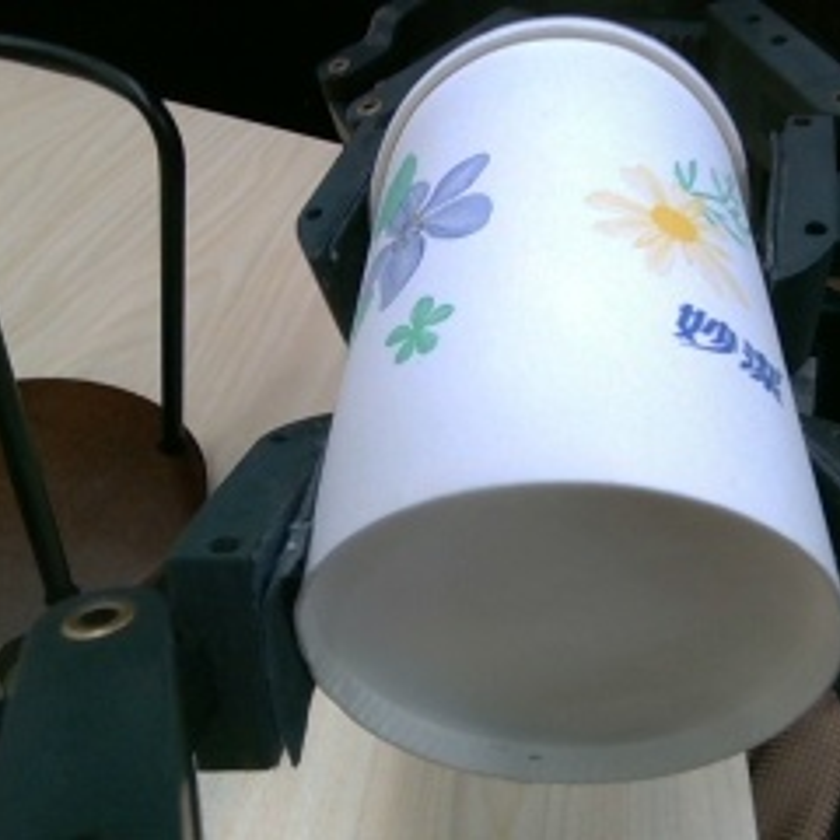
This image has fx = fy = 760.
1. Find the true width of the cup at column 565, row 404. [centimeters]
4.9
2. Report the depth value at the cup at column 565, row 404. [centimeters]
6.5
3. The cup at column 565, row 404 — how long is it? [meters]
0.100
